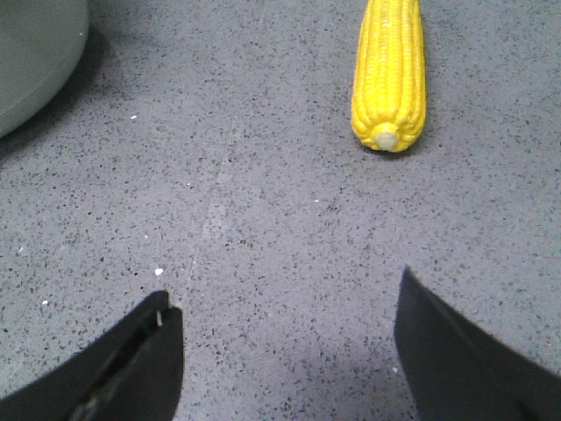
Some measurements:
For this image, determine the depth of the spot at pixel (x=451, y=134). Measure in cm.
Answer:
31.7 cm
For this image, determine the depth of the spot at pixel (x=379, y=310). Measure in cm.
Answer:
25.5 cm
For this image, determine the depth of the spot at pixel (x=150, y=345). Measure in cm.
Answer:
9.3 cm
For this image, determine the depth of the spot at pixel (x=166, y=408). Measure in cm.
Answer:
10.4 cm
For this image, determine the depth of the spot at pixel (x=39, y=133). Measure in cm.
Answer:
33.9 cm
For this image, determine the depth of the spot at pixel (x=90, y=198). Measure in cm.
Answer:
30.6 cm
